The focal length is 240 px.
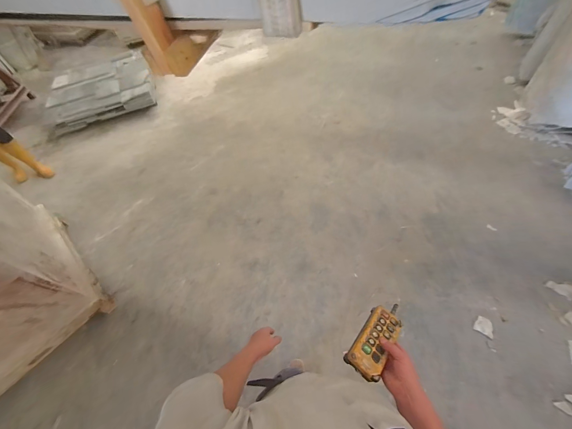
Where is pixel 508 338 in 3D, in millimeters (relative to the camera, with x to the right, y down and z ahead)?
(1158, 643, 1262)

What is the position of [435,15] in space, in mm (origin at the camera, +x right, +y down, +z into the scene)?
(280, -372, 453)

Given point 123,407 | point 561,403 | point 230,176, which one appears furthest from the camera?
point 230,176

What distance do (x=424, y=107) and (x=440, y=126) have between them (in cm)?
22.9

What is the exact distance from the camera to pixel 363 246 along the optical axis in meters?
1.556

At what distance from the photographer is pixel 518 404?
111.8 cm

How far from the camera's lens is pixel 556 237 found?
1.492 metres

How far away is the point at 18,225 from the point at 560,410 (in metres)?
2.728

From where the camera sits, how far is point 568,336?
4.106 feet

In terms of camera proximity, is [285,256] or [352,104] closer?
[285,256]

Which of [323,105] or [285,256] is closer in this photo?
[285,256]

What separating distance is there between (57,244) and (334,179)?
6.167ft

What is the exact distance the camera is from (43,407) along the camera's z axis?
1316mm

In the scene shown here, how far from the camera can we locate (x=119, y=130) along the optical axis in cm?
233.9

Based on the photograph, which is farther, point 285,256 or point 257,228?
point 257,228

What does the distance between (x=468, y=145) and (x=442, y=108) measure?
40.0 cm

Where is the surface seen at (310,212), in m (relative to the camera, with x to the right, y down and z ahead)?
(0.185, -0.013, 1.803)

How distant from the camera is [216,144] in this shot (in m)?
2.248

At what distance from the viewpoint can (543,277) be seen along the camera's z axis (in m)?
1.387

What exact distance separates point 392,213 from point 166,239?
1663 millimetres

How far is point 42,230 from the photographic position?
145.6 cm

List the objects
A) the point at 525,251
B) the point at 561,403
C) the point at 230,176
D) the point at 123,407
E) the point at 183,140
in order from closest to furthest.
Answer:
the point at 561,403 < the point at 123,407 < the point at 525,251 < the point at 230,176 < the point at 183,140

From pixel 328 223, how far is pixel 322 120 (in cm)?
117.6
